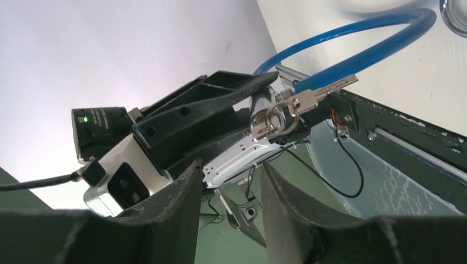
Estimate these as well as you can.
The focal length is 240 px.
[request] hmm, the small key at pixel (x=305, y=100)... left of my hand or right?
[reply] right
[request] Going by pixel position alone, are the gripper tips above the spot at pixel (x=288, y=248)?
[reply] yes
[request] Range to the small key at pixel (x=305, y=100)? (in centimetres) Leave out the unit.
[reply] 14
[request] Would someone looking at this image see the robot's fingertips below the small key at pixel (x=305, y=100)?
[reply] yes
